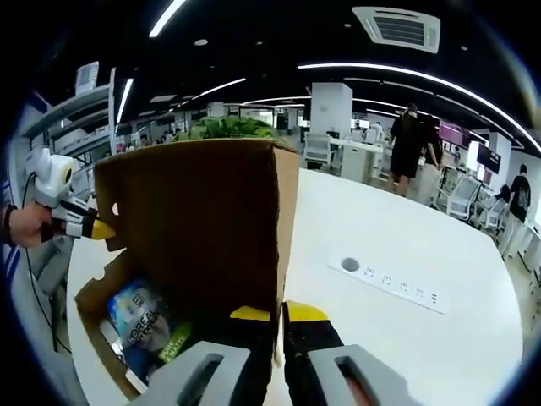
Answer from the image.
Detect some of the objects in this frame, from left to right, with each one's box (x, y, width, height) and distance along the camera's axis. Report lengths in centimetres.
green leafy plant: [188, 117, 95, 27]; 42.4 cm
white office chair: [303, 133, 32, 33]; 287.5 cm
white desk: [331, 138, 52, 46]; 258.6 cm
white office chair: [364, 128, 13, 16]; 420.5 cm
white office chair: [373, 145, 19, 36]; 244.3 cm

